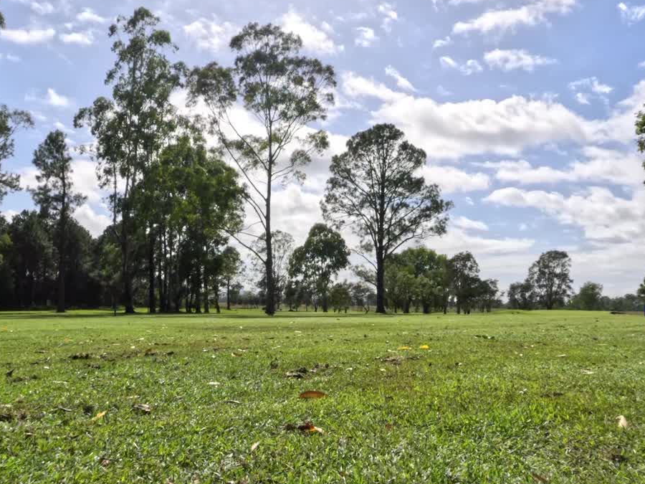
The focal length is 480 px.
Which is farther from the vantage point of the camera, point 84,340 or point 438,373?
point 84,340

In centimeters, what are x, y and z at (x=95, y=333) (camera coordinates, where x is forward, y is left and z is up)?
(1072, 521, -208)

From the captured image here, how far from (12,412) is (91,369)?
1970mm

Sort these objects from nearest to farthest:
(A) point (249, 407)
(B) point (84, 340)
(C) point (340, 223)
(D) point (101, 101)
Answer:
(A) point (249, 407), (B) point (84, 340), (D) point (101, 101), (C) point (340, 223)

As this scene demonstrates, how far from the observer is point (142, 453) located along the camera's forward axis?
2290 millimetres

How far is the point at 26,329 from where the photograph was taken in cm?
1244

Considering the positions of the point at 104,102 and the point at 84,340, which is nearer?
the point at 84,340

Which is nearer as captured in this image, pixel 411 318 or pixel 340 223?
pixel 411 318

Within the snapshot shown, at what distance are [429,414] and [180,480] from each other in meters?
1.67

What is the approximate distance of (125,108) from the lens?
112 feet

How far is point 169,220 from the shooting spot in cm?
3562

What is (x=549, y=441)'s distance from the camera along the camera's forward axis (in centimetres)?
256

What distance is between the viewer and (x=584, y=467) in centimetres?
218

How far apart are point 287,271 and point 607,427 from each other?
73.2 meters

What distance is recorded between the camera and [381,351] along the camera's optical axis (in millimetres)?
6645

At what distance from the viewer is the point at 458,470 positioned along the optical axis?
2.14 meters

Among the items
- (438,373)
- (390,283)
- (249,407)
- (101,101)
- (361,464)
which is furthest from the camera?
(390,283)

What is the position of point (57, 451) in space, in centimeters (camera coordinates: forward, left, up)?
(229, 131, -103)

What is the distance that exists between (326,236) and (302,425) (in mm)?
69620

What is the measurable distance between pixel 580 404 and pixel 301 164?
29.4m

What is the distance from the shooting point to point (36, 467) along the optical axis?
2.08 m

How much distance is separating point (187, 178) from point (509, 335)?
27058 mm

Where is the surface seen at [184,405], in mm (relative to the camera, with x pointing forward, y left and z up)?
(3315, 976, -1151)
